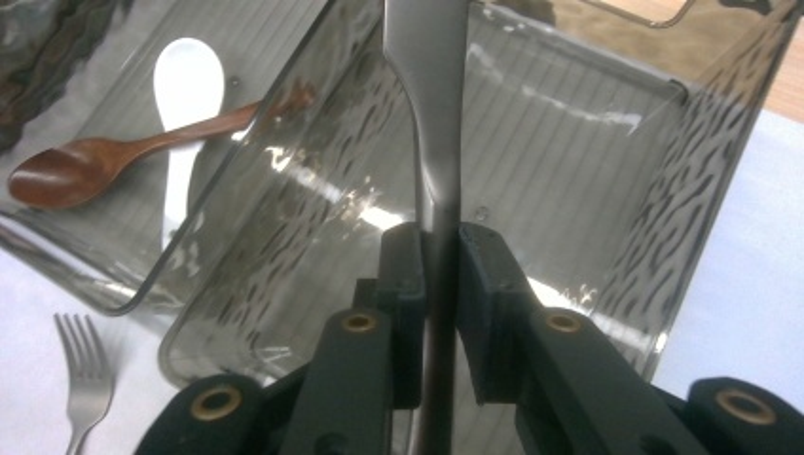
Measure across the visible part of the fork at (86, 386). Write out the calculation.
Physical span ≈ 6.0 cm
Opposite edges: (80, 316), (91, 428)
Span in pixels = √((91 - 80)² + (428 - 316)²) = 113 px
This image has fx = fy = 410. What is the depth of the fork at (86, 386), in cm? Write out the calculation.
Distance = focal length × physical span / span in pixels = 410 × 6.0 / 113 = 21.8 cm
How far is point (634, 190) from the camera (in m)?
0.23
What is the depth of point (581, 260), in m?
0.22
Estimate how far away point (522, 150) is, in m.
0.24
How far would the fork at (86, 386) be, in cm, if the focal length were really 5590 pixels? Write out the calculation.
Distance = focal length × physical span / span in pixels = 5590 × 6.0 / 113 = 296.8 cm
